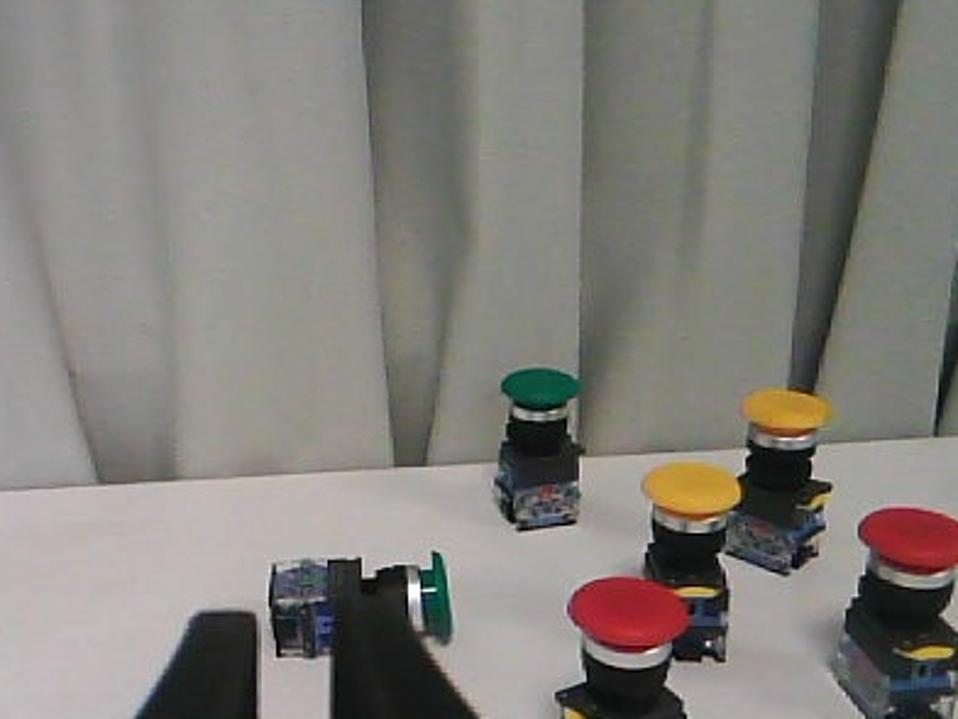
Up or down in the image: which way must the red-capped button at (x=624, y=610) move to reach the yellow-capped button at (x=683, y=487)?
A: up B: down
A

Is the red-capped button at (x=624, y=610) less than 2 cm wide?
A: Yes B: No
B

